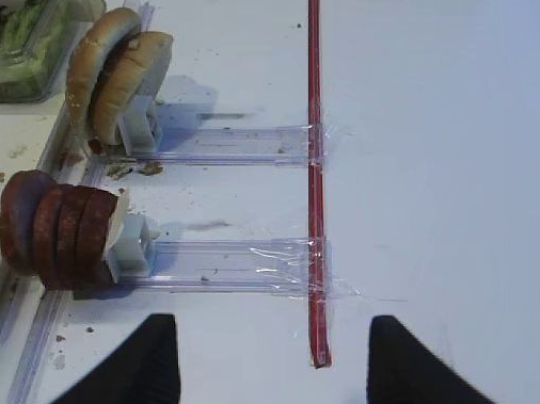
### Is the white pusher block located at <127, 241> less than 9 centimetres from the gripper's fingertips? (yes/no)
No.

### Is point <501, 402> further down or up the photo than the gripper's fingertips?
Down.

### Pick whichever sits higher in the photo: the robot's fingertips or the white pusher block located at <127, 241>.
The white pusher block located at <127, 241>.

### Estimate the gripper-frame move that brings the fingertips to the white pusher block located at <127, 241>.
Left 8.5 centimetres, down 6.2 centimetres, forward 17.6 centimetres.

